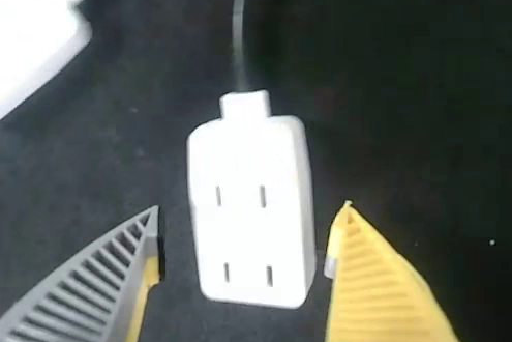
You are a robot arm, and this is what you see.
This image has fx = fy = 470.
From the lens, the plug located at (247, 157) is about 12 cm away.
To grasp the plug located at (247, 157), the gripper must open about 3 cm.
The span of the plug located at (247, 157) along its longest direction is 6 cm.
